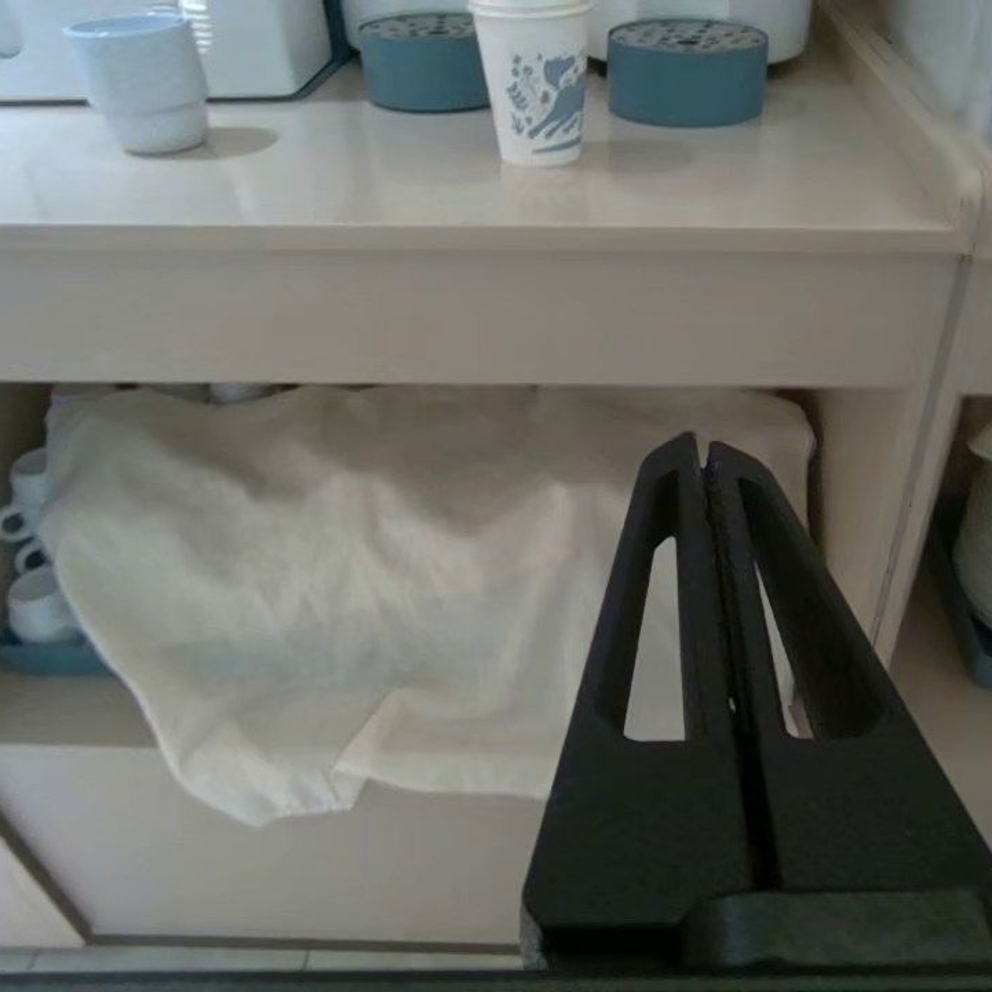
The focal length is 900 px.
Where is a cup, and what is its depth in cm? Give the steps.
Position in the image: (531, 84)
Opposite edges: (485, 83), (587, 83)
Span in the image = 587 − 485 = 102 px
Physical span ≈ 6.2 cm
Depth = focal length × physical span / span in the image = 900 × 6.2 / 102 = 54.7 cm
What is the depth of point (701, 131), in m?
0.631
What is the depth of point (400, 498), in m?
0.769
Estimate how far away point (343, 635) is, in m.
0.817
